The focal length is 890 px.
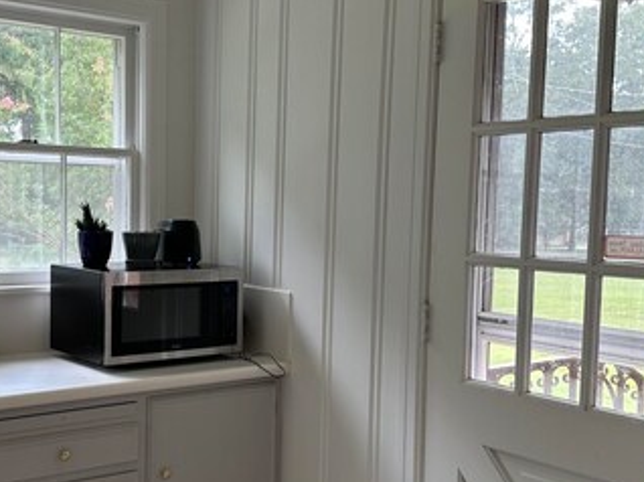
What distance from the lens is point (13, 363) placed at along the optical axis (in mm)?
2767

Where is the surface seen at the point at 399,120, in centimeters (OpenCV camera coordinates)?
(21, -34, 258)

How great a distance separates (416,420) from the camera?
253 cm

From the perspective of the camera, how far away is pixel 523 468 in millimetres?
2284

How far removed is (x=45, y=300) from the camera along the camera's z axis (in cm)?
299

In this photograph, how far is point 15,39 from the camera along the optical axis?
117 inches

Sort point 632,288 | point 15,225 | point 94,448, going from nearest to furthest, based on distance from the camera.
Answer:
point 632,288 → point 94,448 → point 15,225

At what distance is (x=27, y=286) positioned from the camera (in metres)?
2.97

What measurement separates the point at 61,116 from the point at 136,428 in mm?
1176

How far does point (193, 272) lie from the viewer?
9.36 ft

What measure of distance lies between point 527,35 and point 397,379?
993 millimetres

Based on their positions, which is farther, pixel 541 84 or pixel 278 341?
pixel 278 341

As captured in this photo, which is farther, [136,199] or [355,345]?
[136,199]

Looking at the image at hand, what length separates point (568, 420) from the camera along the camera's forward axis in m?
2.17

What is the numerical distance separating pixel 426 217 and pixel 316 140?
0.53 m

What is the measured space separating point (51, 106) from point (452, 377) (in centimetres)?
168

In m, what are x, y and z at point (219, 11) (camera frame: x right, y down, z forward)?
(-0.38, -0.83, 3.25)

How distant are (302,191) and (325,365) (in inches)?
22.3

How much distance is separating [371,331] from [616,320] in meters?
0.78

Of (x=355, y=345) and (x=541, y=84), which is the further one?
(x=355, y=345)

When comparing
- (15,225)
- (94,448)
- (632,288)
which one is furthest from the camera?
(15,225)

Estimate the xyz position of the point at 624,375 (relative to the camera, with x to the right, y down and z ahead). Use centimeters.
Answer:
(67, 30, 207)

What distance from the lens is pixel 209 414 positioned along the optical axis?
280cm
